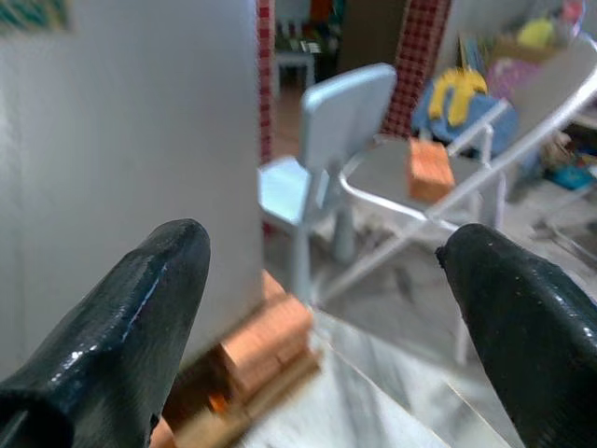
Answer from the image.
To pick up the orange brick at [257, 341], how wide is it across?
~8.6 cm
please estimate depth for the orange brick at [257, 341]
~78.8 cm
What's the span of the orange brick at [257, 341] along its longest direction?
~21.1 cm
